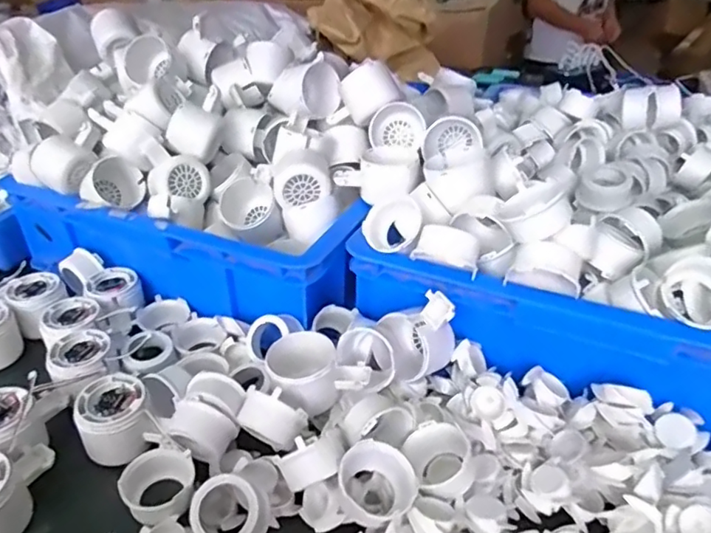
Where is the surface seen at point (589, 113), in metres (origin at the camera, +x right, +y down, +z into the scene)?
(0.292, -0.192, 0.719)

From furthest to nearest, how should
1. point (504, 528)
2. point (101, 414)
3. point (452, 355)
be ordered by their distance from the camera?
point (452, 355)
point (101, 414)
point (504, 528)

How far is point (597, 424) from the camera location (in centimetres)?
45.3

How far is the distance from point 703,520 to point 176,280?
19.20 inches

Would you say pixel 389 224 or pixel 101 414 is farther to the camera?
pixel 389 224

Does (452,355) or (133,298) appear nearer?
(452,355)

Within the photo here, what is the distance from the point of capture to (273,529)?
40.0 cm

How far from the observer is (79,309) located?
0.54m

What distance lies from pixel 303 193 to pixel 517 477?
31.7 cm

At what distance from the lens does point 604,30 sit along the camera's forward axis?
1.84 metres

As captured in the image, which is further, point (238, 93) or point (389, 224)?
point (238, 93)

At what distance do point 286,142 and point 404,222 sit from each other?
0.524 feet

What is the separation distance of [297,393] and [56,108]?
45.9 centimetres

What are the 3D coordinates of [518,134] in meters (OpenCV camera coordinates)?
(0.196, -0.159, 0.687)

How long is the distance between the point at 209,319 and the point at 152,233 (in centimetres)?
10.6

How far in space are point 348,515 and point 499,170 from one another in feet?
1.09

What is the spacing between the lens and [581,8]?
1833 mm

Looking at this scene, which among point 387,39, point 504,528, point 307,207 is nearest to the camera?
point 504,528

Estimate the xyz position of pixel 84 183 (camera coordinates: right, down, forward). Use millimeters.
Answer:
(-291, -89, 582)

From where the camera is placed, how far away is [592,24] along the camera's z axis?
1853mm

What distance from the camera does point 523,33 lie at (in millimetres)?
1883

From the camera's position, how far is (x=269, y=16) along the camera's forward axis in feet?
3.20

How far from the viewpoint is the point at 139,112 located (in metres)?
0.57
